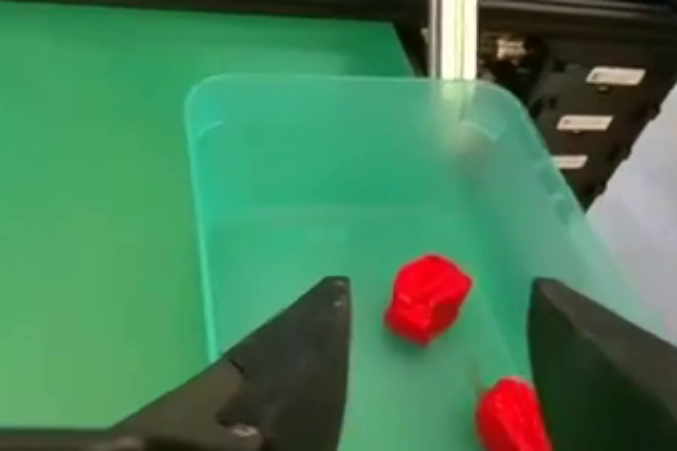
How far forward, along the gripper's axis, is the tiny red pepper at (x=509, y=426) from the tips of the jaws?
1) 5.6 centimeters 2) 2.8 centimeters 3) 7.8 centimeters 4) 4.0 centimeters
3)
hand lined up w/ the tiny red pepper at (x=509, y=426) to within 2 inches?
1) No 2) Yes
1)
